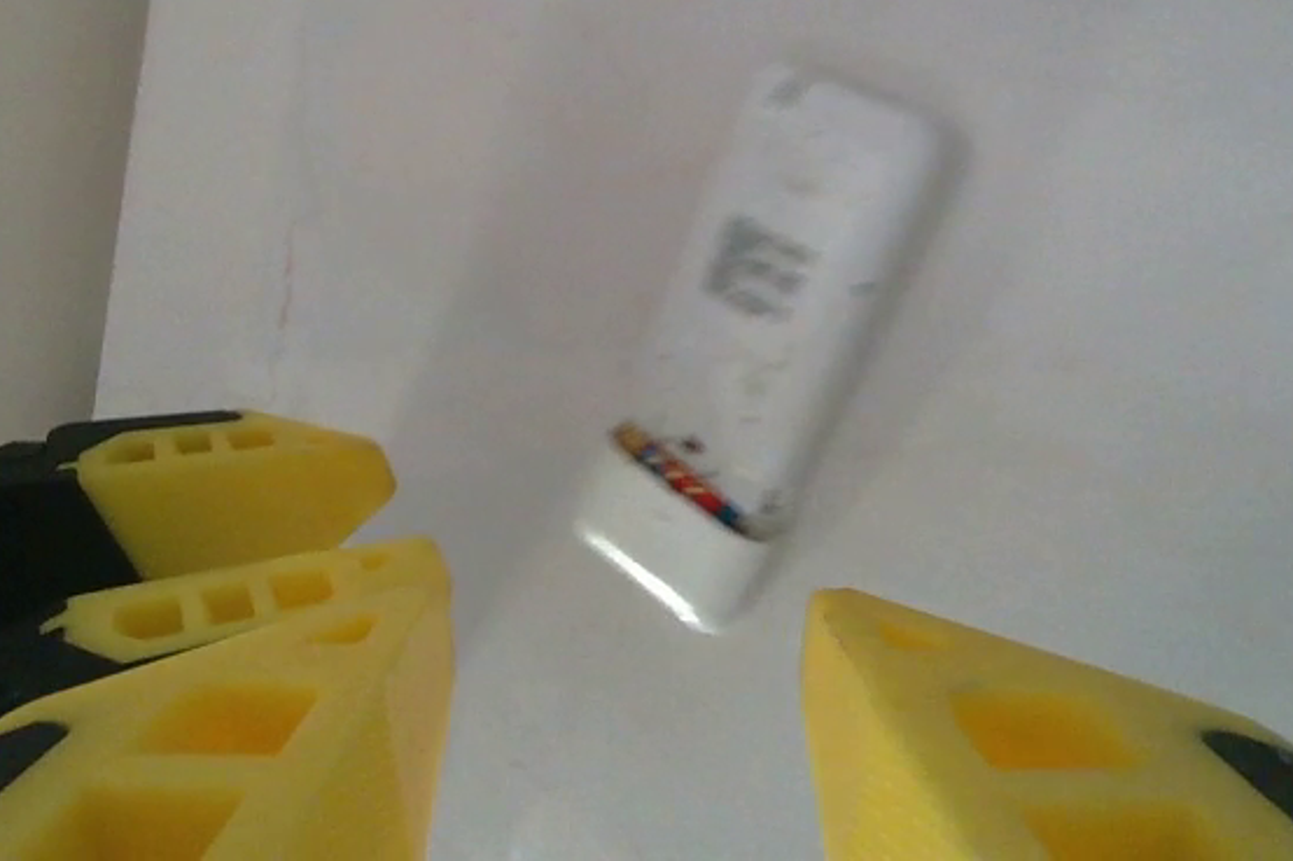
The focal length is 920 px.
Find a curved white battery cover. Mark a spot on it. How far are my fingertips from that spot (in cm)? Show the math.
Where the fingertips would meet: pixel (627, 628), depth ~ 9.4 cm
Curved white battery cover: pixel (818, 194), depth ~ 21.2 cm
Ahead = object depth - fingertip depth = 21.2 - 9.4 = 11.8 cm
Right of the fingertips ~ 4.6 cm
Down from the fingertips ~ -5.8 cm
Total distance = sqrt(ahead**2 + right**2 + down**2) = sqrt(11.8**2 + 4.6**2 + (-5.8)**2) = 13.9 cm
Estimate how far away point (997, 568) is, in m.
0.200
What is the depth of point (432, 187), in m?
0.336
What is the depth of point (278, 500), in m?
0.202
